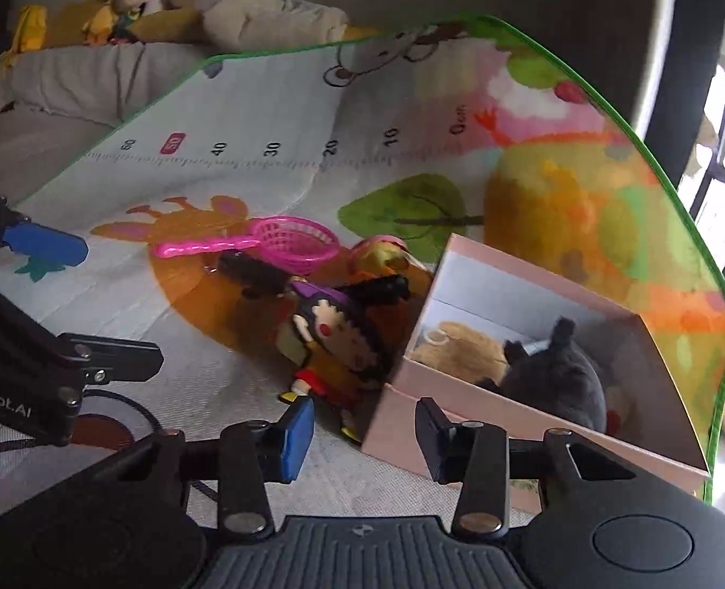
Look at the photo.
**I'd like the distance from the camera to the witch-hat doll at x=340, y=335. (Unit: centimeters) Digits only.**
23.8

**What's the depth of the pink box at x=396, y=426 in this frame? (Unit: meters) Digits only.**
0.184

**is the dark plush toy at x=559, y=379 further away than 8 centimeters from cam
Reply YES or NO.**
YES.

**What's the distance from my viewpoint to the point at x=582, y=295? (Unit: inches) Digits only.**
12.4

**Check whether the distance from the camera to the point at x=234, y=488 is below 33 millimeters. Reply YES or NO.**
NO.

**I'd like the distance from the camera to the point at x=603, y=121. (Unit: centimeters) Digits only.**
38.0

